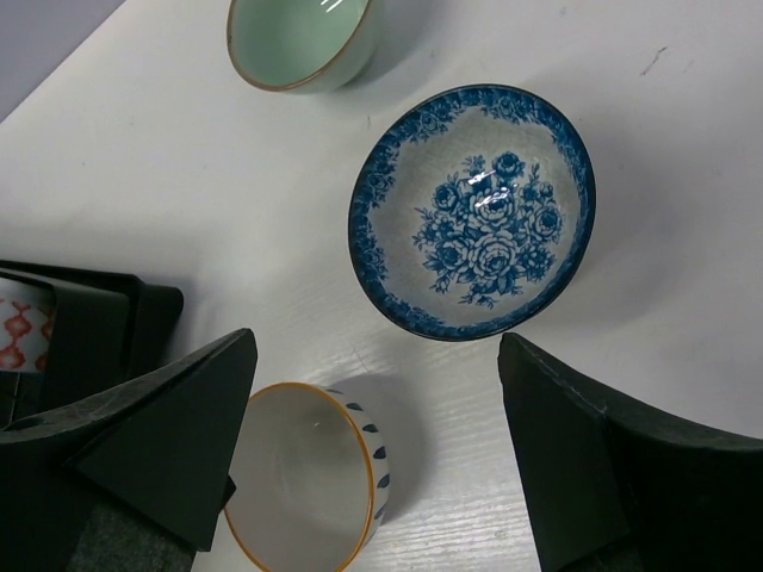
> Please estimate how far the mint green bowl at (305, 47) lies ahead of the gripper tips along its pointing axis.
Approx. 27.1 cm.
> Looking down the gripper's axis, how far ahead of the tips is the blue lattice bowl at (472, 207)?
Approx. 11.7 cm.
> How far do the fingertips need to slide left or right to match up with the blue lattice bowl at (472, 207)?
Right 4.9 cm.
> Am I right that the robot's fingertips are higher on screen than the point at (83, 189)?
No.
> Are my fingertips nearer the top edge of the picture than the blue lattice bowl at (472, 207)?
No.
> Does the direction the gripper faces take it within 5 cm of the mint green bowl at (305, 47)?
No.
